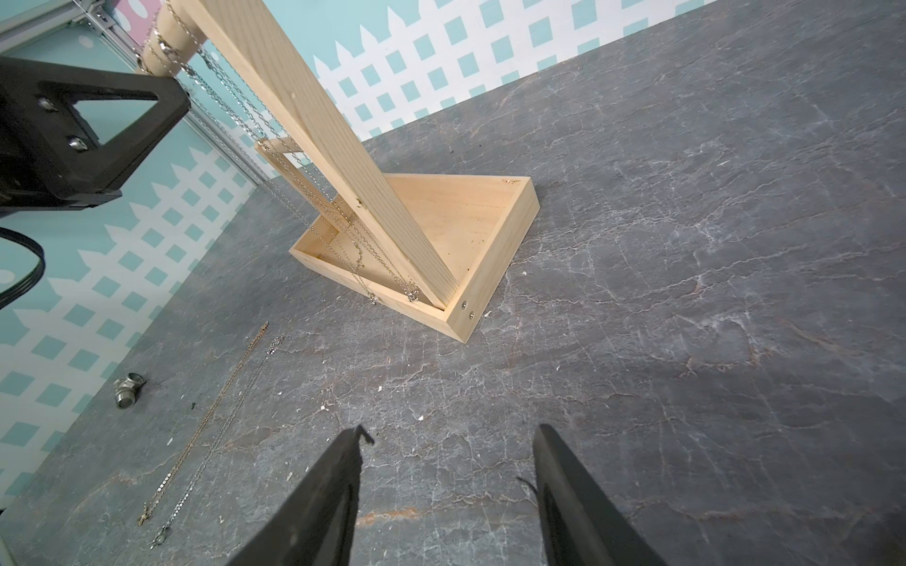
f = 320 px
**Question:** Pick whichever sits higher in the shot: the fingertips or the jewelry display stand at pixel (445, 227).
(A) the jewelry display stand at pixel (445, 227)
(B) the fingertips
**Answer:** A

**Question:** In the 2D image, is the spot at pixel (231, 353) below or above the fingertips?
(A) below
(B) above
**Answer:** B

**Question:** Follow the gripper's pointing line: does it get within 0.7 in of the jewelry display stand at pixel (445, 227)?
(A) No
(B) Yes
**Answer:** A

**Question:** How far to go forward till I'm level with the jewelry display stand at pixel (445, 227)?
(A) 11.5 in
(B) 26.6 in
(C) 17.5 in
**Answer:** A

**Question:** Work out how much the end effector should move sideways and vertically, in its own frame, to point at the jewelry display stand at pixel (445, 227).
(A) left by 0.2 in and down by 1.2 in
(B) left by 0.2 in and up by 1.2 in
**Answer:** A

